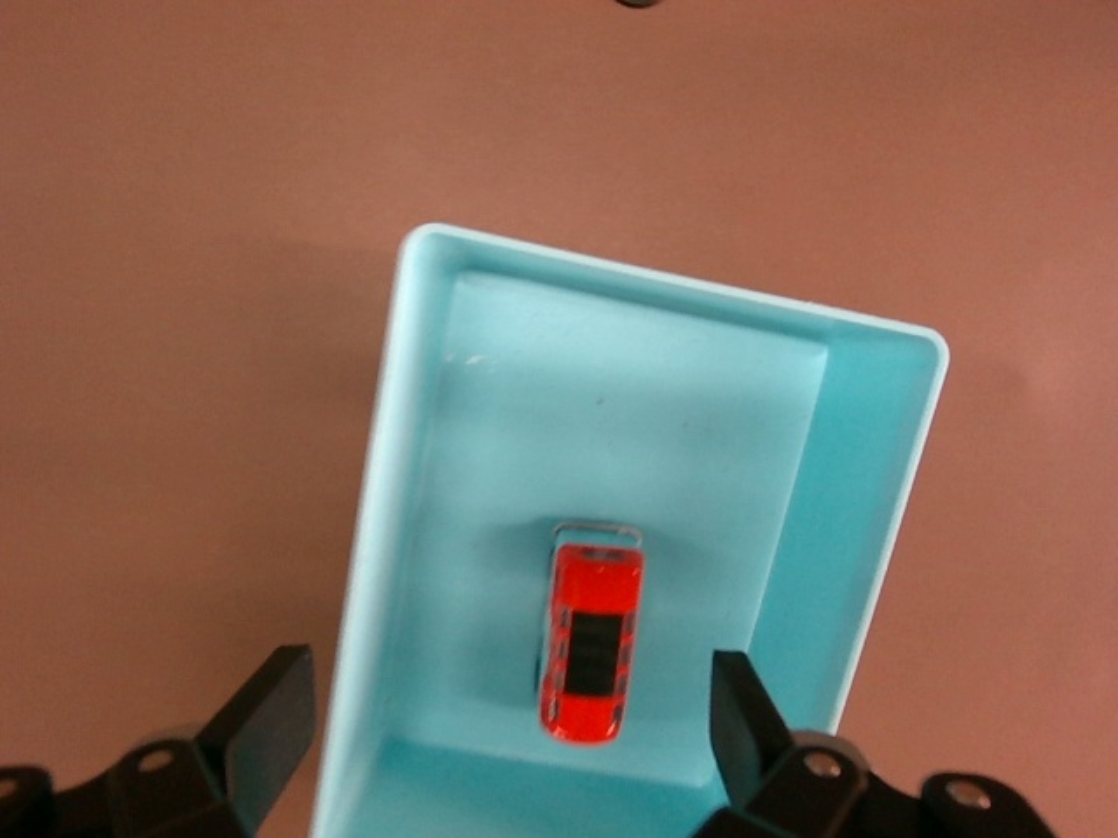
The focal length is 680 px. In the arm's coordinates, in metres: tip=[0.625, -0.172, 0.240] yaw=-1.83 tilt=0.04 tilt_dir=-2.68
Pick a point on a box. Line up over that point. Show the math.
Box: at (376, 524)
Going straight down, the gripper lands at: (529, 463)
Gap right in the image: about -0.072 m
Gap up in the image: about -0.012 m
Image right, in the arm's axes = (cos(yaw), sin(yaw)) = (cos(-1.83), sin(-1.83)) = (-0.256, -0.967)
Image up, in the arm's axes = (-sin(yaw), cos(yaw)) = (0.967, -0.256)
Move = gap right * image right + gap up * image up = -0.072 * (-0.256, -0.967) + (-0.012) * (0.967, -0.256) = (0.007, 0.073) m
New position = tip + move = (0.625, -0.172) + (0.007, 0.073) = (0.632, -0.099) m
Length of the move = sqrt(0.007^2 + 0.073^2) = 0.073 m
Already lined up (within 0.02 m)? 0.073 >= 0.02, so no
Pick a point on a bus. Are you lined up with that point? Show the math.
Bus: at (594, 641)
Going straight down, the gripper lands at: (529, 463)
Gap right in the image: about 0.034 m
Gap up in the image: about -0.085 m
Image right, in the arm's axes = (cos(yaw), sin(yaw)) = (cos(-1.83), sin(-1.83)) = (-0.256, -0.967)
Image up, in the arm's axes = (-sin(yaw), cos(yaw)) = (0.967, -0.256)
Move = gap right * image right + gap up * image up = 0.034 * (-0.256, -0.967) + (-0.085) * (0.967, -0.256) = (-0.091, -0.011) m
New position = tip + move = (0.625, -0.172) + (-0.091, -0.011) = (0.534, -0.183) m
Length of the move = sqrt((-0.091)^2 + (-0.011)^2) = 0.092 m
Lined up (within 0.02 m)? 0.092 >= 0.02, so no
